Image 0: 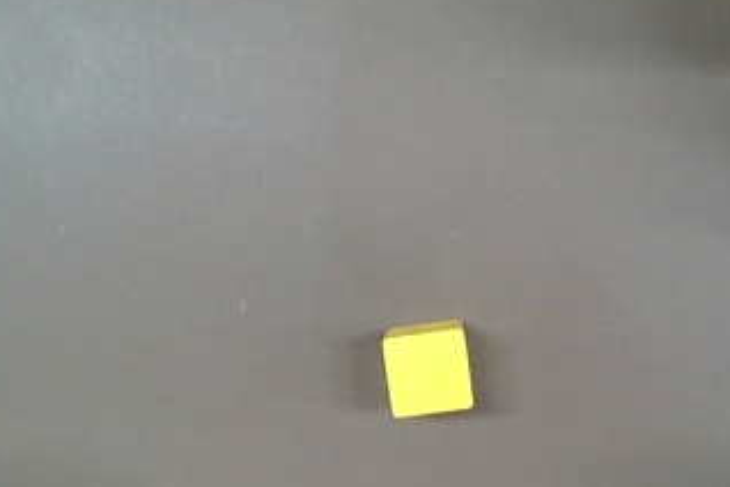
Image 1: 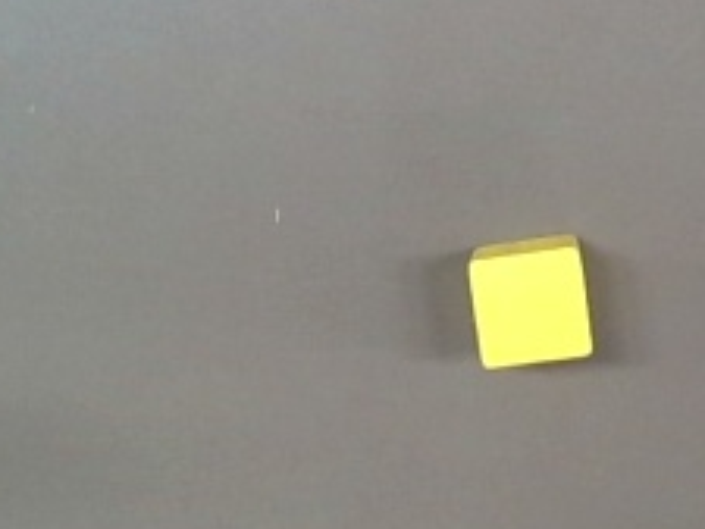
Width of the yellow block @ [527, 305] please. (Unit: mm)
56 mm.
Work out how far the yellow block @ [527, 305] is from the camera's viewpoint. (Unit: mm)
535 mm.
